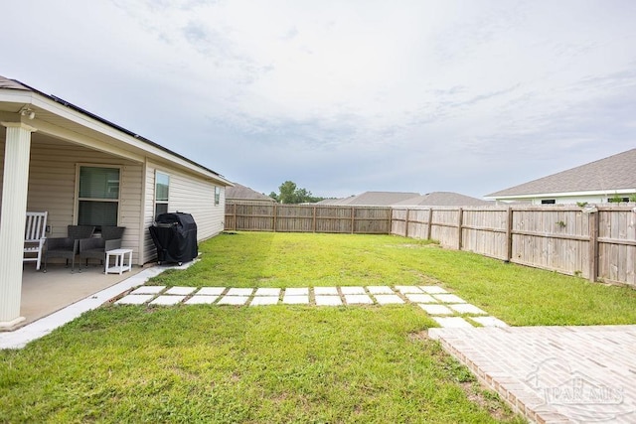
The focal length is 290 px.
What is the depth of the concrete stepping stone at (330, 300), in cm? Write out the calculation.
Opposite edges: (315, 300), (341, 300)
Real size ~ 41.0 cm
Size in pixels = 341 - 315 = 26 px
Distance = focal length * real size / size in pixels = 290 * 41.0 / 26 = 457.3 cm
